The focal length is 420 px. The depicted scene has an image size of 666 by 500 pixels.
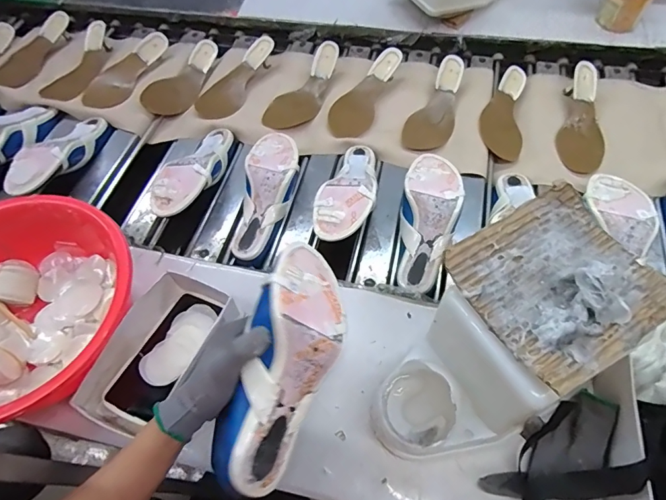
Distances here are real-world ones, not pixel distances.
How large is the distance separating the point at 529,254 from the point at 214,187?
0.538 meters

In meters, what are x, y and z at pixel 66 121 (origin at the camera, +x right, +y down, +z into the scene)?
(-0.549, -0.264, 0.864)

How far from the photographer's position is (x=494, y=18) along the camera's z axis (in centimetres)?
90.8

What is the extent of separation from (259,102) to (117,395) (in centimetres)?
59.8

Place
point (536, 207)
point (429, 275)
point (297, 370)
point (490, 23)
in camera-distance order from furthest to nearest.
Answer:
point (490, 23) → point (429, 275) → point (536, 207) → point (297, 370)

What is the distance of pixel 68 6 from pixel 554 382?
133.5 centimetres

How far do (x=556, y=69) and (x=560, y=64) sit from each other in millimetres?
25

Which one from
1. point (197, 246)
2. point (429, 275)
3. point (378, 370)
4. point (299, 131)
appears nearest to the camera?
point (378, 370)

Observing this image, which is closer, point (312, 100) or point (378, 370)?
point (378, 370)

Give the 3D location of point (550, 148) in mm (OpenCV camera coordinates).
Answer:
(390, -182, 752)

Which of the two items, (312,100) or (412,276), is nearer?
(412,276)

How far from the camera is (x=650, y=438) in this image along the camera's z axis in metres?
0.368

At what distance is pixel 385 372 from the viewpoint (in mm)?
525

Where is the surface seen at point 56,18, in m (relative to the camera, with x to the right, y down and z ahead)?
(-0.663, -0.554, 1.005)

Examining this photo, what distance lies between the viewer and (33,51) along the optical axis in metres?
1.009

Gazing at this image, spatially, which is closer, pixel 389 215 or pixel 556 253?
pixel 556 253

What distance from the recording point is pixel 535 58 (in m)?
0.900

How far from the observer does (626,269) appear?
0.395 metres

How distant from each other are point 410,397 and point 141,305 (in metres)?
0.350

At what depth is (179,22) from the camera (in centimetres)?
103.4

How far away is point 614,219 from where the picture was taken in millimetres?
593

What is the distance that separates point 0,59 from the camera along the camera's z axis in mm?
1023

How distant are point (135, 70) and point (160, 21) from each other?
8.40 inches
